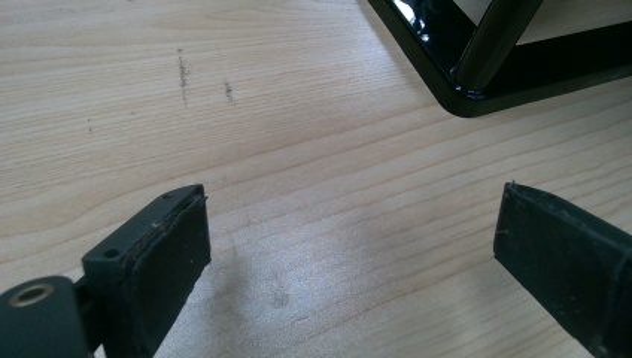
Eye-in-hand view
[request] What's the range from the camera to the wooden table at column 298, row 112?
[reply] Depth: 0.154 m.
[request] What's the range from the camera to pixel column 304, row 45?
[reply] Depth: 0.179 m.
[request] What's the range from the camera to pixel column 197, row 202?
[reply] Depth: 0.082 m.
